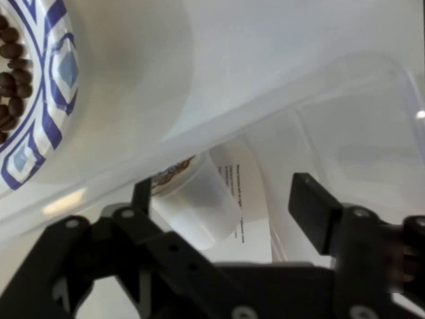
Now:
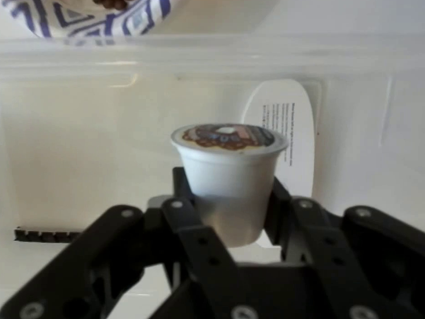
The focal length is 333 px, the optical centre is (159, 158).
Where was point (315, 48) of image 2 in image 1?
[241, 129]
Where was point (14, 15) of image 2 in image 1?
out of view
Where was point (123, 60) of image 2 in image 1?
[19, 199]
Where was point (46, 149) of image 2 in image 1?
out of view
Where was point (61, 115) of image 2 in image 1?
out of view
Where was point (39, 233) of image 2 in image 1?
out of view
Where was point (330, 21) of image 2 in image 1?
[247, 98]
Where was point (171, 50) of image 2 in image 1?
[78, 172]
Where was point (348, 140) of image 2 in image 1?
hidden
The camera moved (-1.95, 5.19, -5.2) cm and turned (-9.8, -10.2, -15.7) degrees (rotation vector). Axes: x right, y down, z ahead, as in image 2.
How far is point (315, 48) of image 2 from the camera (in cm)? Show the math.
In image 1: (241, 129)
Lens distortion: small
Without the rotation = (241, 129) rotated by (9.8, 10.2, 15.7) degrees = (323, 101)
Shift in y = 101 - 48 = 53 px
Pixels from centre = 101 - 158 = -57 px
Depth = (focal length * move down - pixels from centre * move ahead) / shift = (333 * 5.19 - (-57) * (-5.2)) / 53 = (1728.27 - 296.4) / 53 = 1431.87 / 53 = 27.0 cm
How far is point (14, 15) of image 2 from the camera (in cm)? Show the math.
In image 1: out of view, so can't triangulate
Depth by eye ~ 23.2 cm
